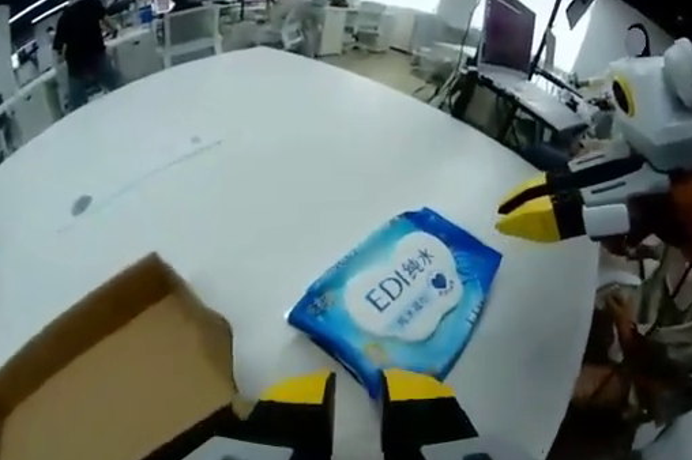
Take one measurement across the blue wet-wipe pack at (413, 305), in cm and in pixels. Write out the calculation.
Physical size ≈ 12.2 cm
Edges: (352, 250), (463, 350)
Apparent size = √((463 - 352)² + (350 - 250)²) = 149 px
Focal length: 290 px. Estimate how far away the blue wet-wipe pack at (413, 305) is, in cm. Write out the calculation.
Depth = focal length × physical size / apparent size = 290 × 12.2 / 149 = 23.7 cm
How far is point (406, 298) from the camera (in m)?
0.22
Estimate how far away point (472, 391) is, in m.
0.21
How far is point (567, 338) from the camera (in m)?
0.26
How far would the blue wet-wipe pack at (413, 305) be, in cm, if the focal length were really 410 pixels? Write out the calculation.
Depth = focal length × physical size / apparent size = 410 × 12.2 / 149 = 33.6 cm
